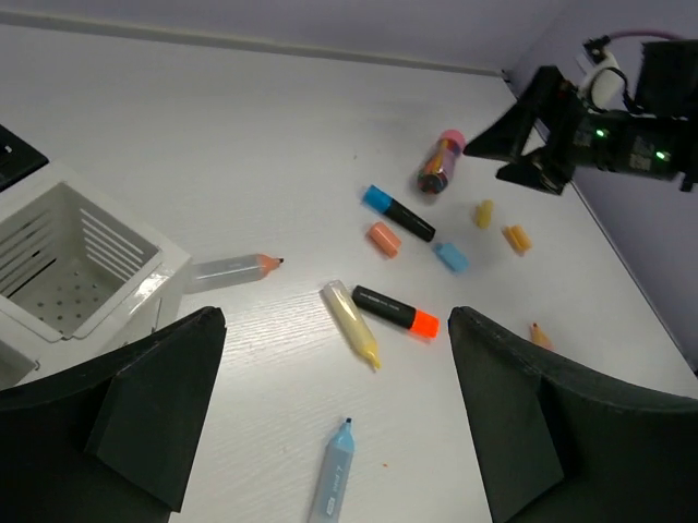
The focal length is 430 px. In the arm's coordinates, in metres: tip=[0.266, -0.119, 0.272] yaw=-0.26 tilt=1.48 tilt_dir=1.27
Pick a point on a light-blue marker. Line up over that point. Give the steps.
Light-blue marker: at (340, 447)
Where the gripper would land: (220, 447)
Error right in the picture ≈ 0.103 m
Error up in the picture ≈ 0.006 m
Picture right, in the arm's axes = (cos(yaw), sin(yaw)) = (cos(-0.26), sin(-0.26)) = (0.966, -0.257)
Picture up, in the arm's axes = (-sin(yaw), cos(yaw)) = (0.257, 0.966)
Move = error right × picture right + error up × picture up = 0.103 × (0.966, -0.257) + 0.006 × (0.257, 0.966) = (0.101, -0.021) m
Target = tip + move = (0.266, -0.119) + (0.101, -0.021) = (0.367, -0.140) m
Distance to move = √(0.101² + (-0.021)²) = 0.103 m
Lined up before the move (within 0.02 m)? 0.103 ≥ 0.02, so no
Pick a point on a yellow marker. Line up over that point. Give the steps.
Yellow marker: at (338, 299)
Where the gripper would land: (220, 447)
Error right in the picture ≈ 0.096 m
Error up in the picture ≈ 0.152 m
Picture right, in the arm's axes = (cos(yaw), sin(yaw)) = (cos(-0.26), sin(-0.26)) = (0.966, -0.257)
Picture up, in the arm's axes = (-sin(yaw), cos(yaw)) = (0.257, 0.966)
Move = error right × picture right + error up × picture up = 0.096 × (0.966, -0.257) + 0.152 × (0.257, 0.966) = (0.132, 0.122) m
Target = tip + move = (0.266, -0.119) + (0.132, 0.122) = (0.398, 0.003) m
Distance to move = √(0.132² + 0.122²) = 0.180 m
Lined up before the move (within 0.02 m)? 0.180 ≥ 0.02, so no
